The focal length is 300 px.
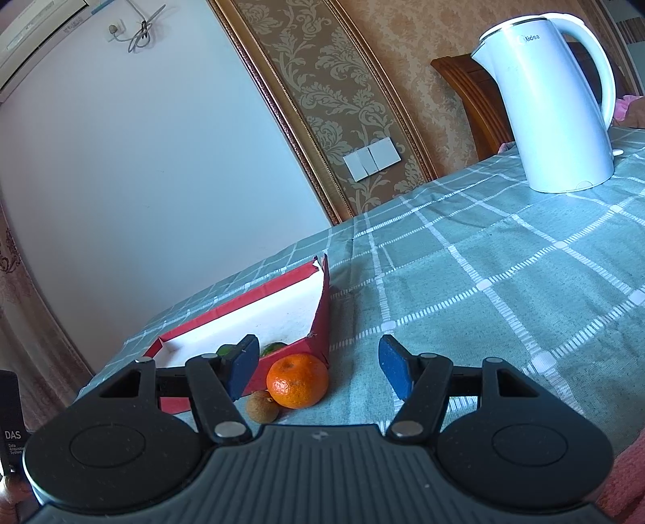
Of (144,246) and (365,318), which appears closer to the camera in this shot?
(365,318)

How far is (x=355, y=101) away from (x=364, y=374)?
2.878 feet

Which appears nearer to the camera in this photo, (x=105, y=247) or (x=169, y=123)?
(x=169, y=123)

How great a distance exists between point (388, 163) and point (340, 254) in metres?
0.54

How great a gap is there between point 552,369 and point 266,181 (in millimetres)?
903

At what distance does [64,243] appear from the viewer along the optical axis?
2.862 feet

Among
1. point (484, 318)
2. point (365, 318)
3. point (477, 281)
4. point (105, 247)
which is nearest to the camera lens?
point (484, 318)

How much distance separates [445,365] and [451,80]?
43.56 inches

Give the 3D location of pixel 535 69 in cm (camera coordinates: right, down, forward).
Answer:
(25.5, -23.6, 22.6)

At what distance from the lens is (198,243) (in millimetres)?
948

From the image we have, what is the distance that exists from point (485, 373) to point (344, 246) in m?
0.44

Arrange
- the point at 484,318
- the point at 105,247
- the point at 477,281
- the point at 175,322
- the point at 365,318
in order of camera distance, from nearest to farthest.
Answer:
the point at 484,318 < the point at 477,281 < the point at 365,318 < the point at 175,322 < the point at 105,247

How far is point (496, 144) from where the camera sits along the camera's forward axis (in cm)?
82.4

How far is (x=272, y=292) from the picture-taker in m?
0.41

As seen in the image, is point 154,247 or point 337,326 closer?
point 337,326

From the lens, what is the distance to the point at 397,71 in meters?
0.87

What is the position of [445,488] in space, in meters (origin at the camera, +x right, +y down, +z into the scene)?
(0.022, 0.038, 0.038)

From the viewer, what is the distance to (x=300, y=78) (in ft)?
2.62

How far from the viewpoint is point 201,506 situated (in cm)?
3.4

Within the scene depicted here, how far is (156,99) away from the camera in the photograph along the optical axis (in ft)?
2.64

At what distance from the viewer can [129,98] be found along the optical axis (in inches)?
31.10

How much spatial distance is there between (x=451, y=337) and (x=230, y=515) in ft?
0.63

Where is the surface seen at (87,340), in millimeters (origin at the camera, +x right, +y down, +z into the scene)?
(-976, 302, 966)
